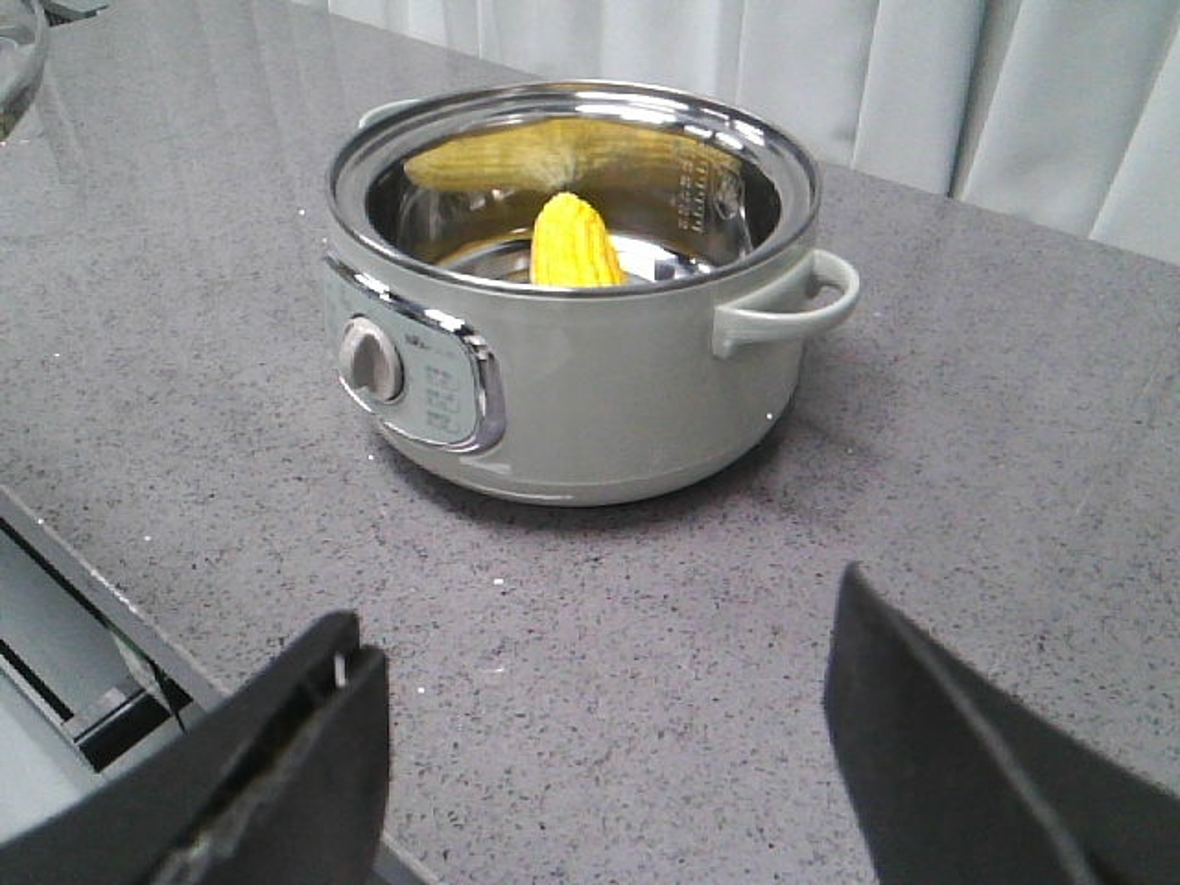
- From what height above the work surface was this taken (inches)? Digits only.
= 12.6
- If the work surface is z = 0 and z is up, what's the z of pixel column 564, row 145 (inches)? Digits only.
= 4.2
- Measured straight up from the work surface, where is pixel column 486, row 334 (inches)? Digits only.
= 4.5
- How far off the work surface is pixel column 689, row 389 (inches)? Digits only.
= 3.3
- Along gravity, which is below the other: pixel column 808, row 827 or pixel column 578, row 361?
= pixel column 808, row 827
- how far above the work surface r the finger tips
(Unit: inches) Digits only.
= 8.7
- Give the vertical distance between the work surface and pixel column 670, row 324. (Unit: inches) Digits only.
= 4.6
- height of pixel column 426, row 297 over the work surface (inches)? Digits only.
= 4.8
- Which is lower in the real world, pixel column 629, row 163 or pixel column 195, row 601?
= pixel column 195, row 601
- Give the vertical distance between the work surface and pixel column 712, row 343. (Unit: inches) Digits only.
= 4.1
